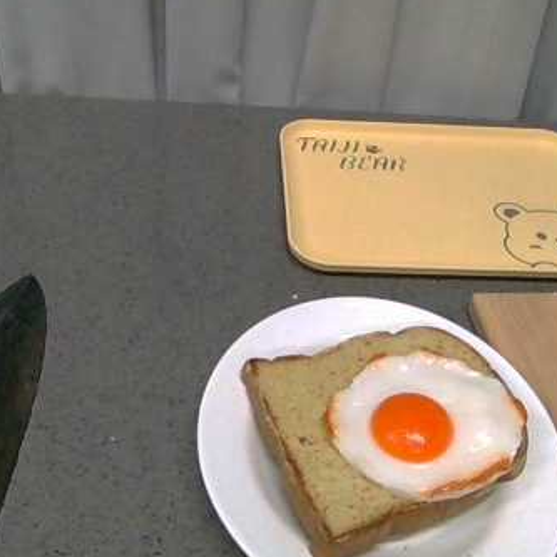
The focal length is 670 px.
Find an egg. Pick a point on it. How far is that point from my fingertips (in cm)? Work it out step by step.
Where the fingertips would meet: at (317, 320), depth ≈ 10.2 cm
Egg: at (429, 427), depth ≈ 32.8 cm
Ahead = object depth - fingertip depth = 32.8 - 10.2 = 22.6 cm
Right of the fingertips ≈ 7.5 cm
Down from the fingertips ≈ 10.1 cm
Distance = sqrt(ahead^2 + right^2 + down^2) = sqrt(22.6^2 + 7.5^2 + 10.1^2) = 25.9 cm
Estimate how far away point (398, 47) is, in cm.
71.0
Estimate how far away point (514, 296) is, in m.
0.494
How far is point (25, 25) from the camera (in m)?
0.706
